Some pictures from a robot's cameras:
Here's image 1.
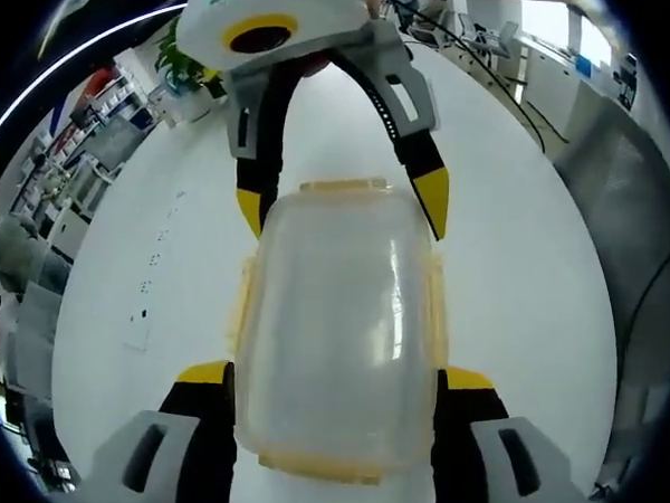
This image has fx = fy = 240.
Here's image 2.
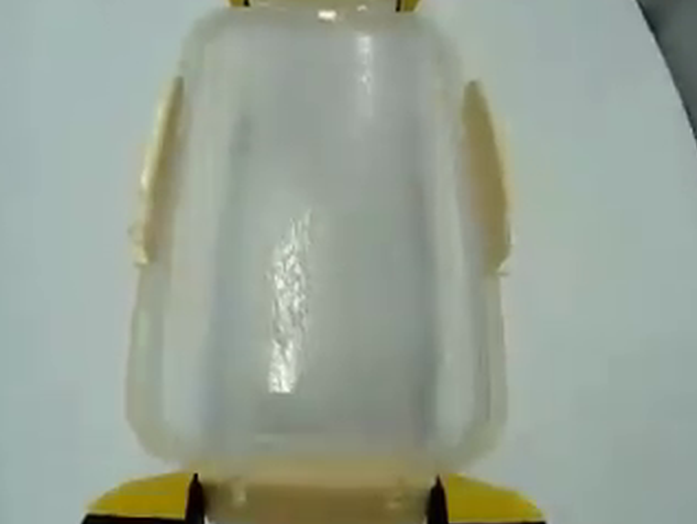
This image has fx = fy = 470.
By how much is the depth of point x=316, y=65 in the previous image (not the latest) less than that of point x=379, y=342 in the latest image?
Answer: 3.0 inches
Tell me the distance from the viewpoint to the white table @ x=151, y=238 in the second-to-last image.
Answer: 12.0 inches
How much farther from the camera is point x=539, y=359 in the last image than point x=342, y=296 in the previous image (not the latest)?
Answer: 4.0 inches
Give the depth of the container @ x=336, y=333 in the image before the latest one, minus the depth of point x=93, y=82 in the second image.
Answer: -6.8 inches
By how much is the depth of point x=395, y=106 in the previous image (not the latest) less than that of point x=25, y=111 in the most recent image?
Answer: 7.3 inches
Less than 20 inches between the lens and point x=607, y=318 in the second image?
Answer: yes
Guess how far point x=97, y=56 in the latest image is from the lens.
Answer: 11.9 inches
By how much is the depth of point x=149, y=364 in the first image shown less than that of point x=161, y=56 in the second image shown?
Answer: 4.1 inches
